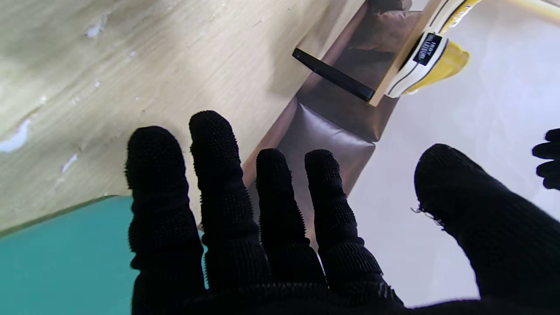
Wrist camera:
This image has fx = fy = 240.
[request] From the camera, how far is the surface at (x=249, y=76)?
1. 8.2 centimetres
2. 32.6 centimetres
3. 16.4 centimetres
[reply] 2
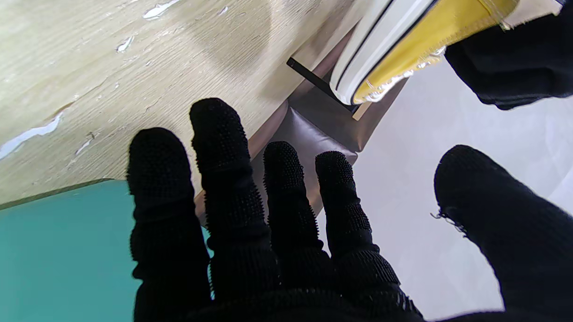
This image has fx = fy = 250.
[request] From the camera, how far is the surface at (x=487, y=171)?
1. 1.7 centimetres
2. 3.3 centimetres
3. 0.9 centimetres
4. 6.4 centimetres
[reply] 4
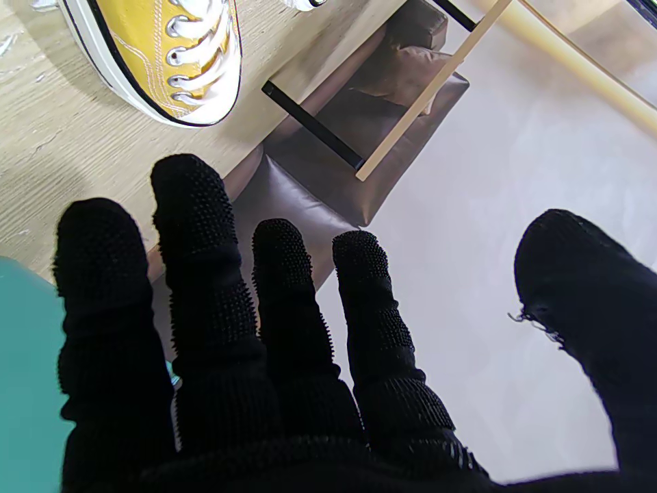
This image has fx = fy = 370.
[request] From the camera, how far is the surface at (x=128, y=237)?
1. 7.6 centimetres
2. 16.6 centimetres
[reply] 1
